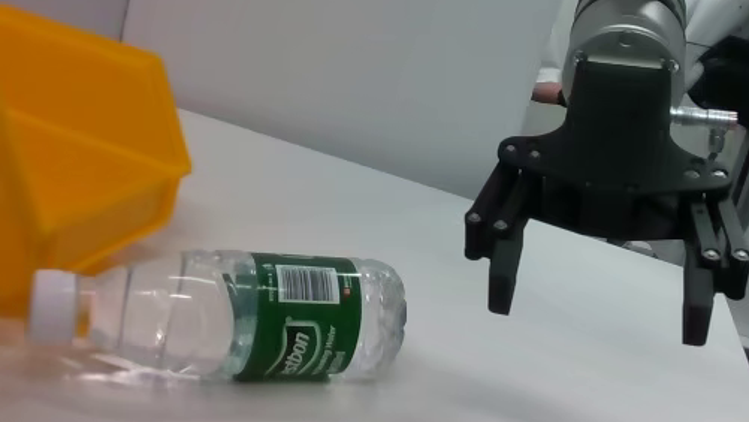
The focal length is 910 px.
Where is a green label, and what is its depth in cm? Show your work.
Pixel: (310, 297)
Edges: (295, 380), (304, 256)
Size in pixels = sqrt((304 - 295)^2 + (380 - 256)^2) = 124 px
True size ≈ 6.1 cm
Depth = focal length * true size / size in pixels = 910 * 6.1 / 124 = 44.8 cm
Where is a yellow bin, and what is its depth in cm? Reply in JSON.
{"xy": [94, 159], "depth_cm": 54.7}
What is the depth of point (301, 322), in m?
0.442
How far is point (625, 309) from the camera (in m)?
0.691
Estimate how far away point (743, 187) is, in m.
2.179
